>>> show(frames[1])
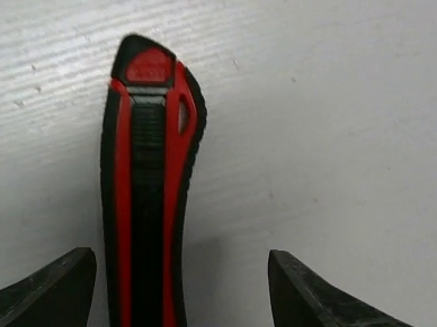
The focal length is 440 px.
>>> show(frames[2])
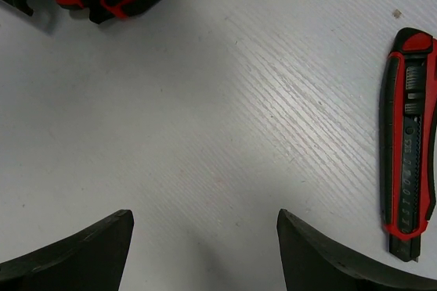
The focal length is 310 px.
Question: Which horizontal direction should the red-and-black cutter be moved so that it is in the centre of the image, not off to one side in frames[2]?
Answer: left

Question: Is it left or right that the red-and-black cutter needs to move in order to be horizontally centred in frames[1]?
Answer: right

